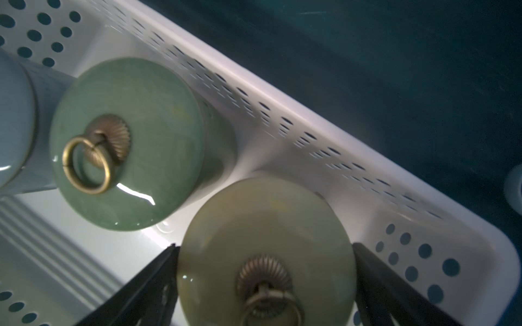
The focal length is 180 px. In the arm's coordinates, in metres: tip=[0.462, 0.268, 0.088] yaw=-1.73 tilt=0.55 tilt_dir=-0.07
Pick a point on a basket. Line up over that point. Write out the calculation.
Basket: at (454, 257)
Spot straight below the gripper: (261, 260)
Offset right in the image ≈ 0.099 m
Offset up in the image ≈ 0.002 m
Image right, in the arm's axes = (cos(yaw), sin(yaw)) = (cos(-1.73), sin(-1.73)) = (-0.159, -0.987)
Image up, in the arm's axes = (-sin(yaw), cos(yaw)) = (0.987, -0.159)
Move = offset right · image right + offset up · image up = 0.099 · (-0.159, -0.987) + 0.002 · (0.987, -0.159) = (-0.014, -0.098) m
Target = tip + move = (0.462, 0.268) + (-0.014, -0.098) = (0.448, 0.170) m
Distance to move = √((-0.014)² + (-0.098)²) = 0.099 m
Lined up before the move (within 0.02 m)? 0.099 ≥ 0.02, so no
